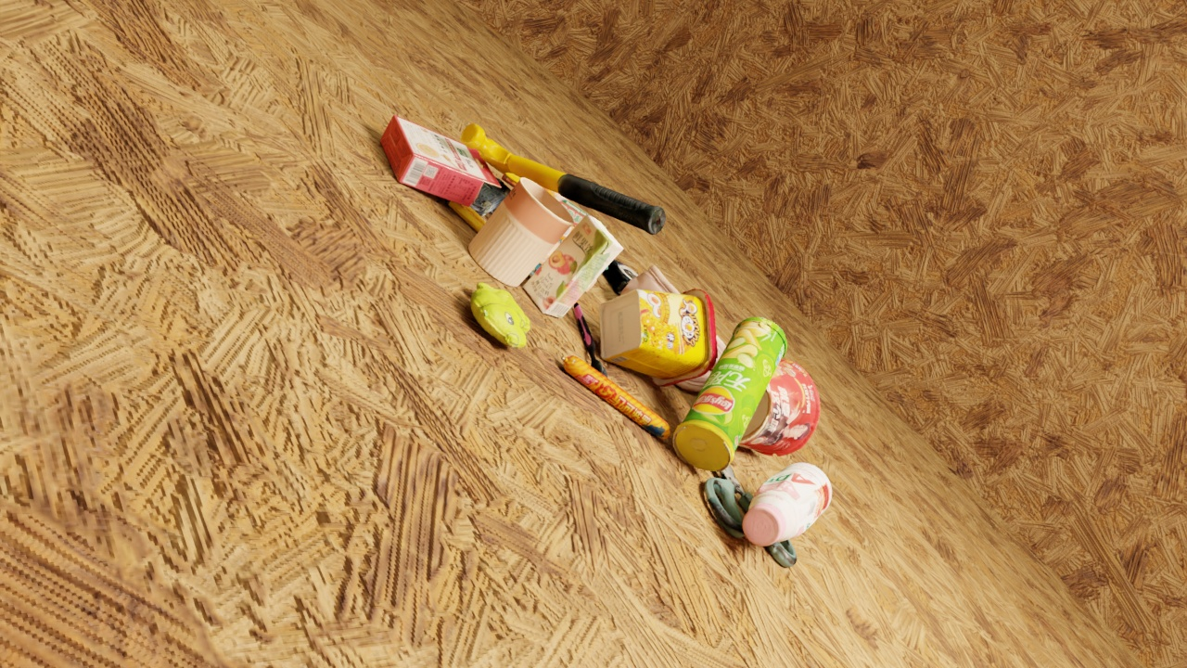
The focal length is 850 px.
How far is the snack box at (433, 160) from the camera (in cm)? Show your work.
Opposite edges: (380, 142), (499, 192)
True size parallel to the image plane ≈ 16.4 cm
Apparent size = √((499 − 380)² + (192 − 142)²) = 129 px
Distance from the camera = focal length × true size / apparent size = 850 × 16.4 / 129 = 108.1 cm
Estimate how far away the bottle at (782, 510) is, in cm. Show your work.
Opposite edges: (821, 469), (749, 542)
True size parallel to the image plane ≈ 11.2 cm
Apparent size = √((821 − 749)² + (542 − 469)²) = 103 px
Distance from the camera = focal length × true size / apparent size = 850 × 11.2 / 103 = 92.4 cm
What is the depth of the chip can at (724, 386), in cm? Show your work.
Opposite edges: (767, 319), (693, 467)
True size parallel to the image plane ≈ 19.8 cm
Apparent size = √((767 − 693)² + (467 − 319)²) = 165 px
Distance from the camera = focal length × true size / apparent size = 850 × 19.8 / 165 = 102.0 cm
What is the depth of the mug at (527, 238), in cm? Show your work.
Opposite edges: (553, 194), (490, 275)
True size parallel to the image plane ≈ 12.4 cm
Apparent size = √((553 − 490)² + (275 − 194)²) = 103 px
Distance from the camera = focal length × true size / apparent size = 850 × 12.4 / 103 = 102.3 cm
